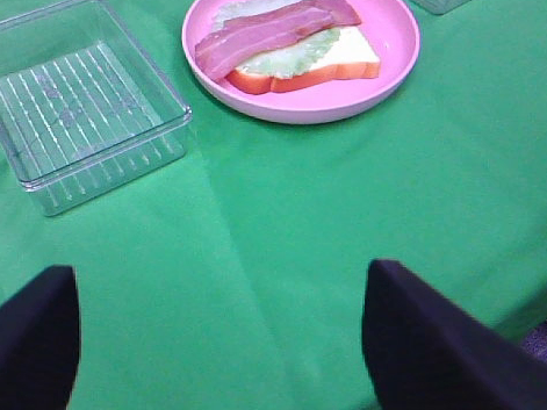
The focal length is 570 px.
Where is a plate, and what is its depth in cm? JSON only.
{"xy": [389, 27], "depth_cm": 53.6}
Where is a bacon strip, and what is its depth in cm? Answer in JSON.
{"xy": [245, 37], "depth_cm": 51.0}
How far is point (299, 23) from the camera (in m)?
0.52
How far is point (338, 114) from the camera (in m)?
0.46
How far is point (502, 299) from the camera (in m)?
0.38
